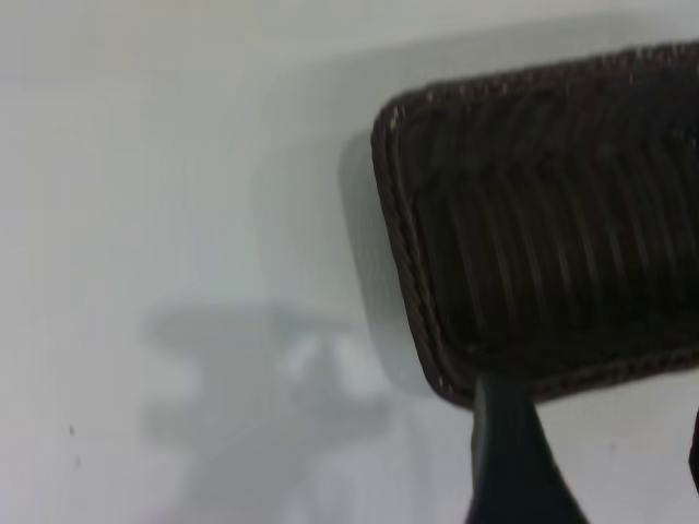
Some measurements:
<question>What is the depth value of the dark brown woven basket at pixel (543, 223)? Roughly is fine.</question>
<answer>I'd estimate 48 centimeters.</answer>
